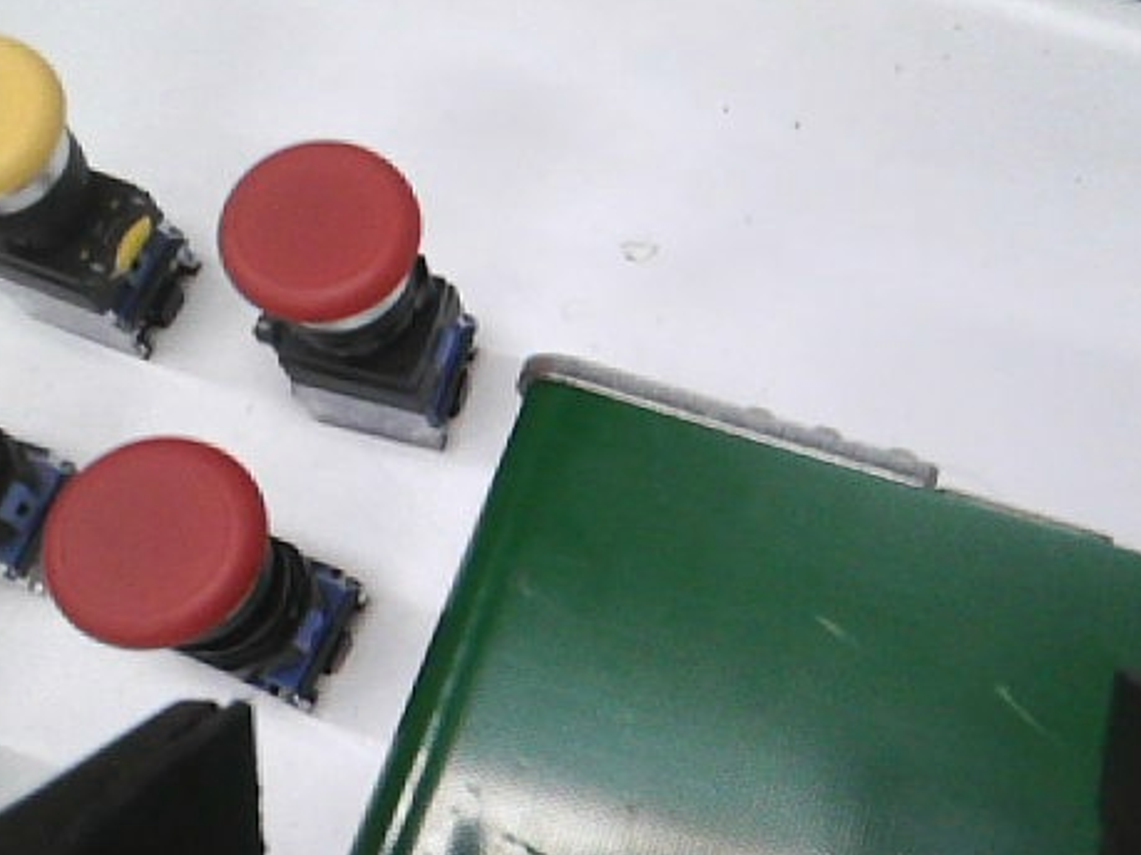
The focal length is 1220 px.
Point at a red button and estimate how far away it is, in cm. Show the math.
Location: (155, 553)
Edge pixels: (42, 553), (268, 532)
Size in pixels = √((268 - 42)² + (553 - 532)²) = 227 px
Real size ≈ 3.8 cm
Depth = focal length × real size / size in pixels = 1220 × 3.8 / 227 = 20.4 cm
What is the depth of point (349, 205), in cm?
23.5
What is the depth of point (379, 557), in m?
0.290
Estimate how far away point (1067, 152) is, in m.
0.328
